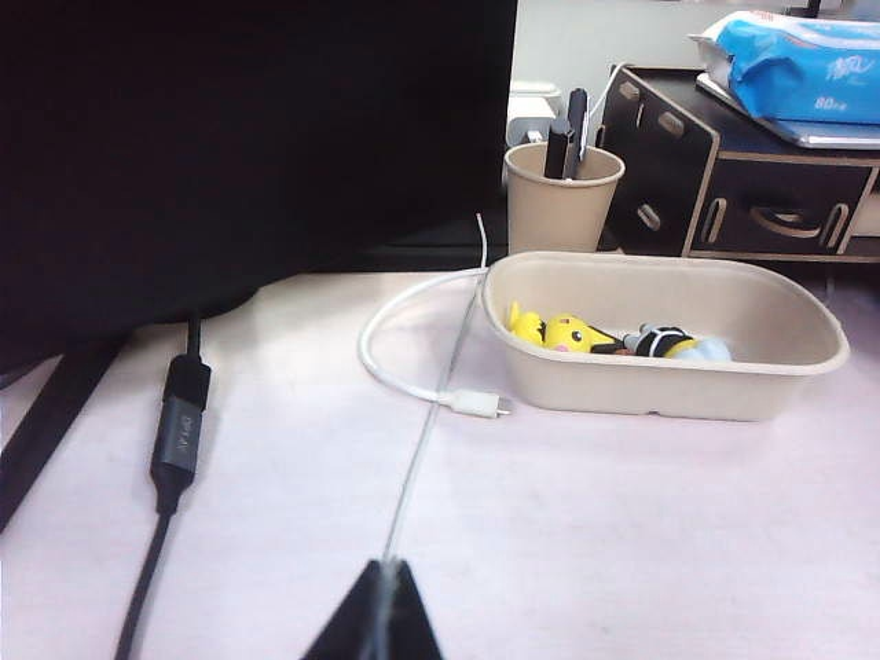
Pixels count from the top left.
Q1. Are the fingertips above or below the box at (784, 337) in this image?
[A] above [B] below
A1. B

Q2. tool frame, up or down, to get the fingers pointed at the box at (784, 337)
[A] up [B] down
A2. B

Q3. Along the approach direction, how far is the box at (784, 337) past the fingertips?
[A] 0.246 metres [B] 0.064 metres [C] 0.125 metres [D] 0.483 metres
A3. A

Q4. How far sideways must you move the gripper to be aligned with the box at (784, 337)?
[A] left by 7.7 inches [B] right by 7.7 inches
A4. B

